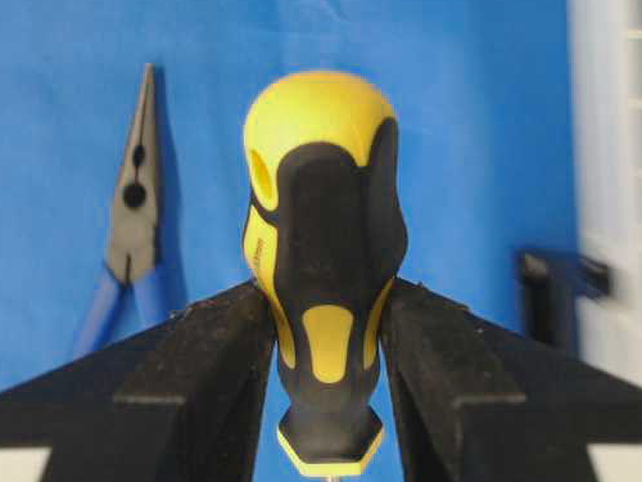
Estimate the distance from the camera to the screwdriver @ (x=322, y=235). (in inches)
Approximately 4.5 inches.

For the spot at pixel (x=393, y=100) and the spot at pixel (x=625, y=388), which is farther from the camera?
My answer is the spot at pixel (x=393, y=100).

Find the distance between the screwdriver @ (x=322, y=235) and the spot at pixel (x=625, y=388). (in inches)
Just about 1.7 inches.

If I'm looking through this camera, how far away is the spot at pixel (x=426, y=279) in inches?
The spot at pixel (x=426, y=279) sits about 12.1 inches away.

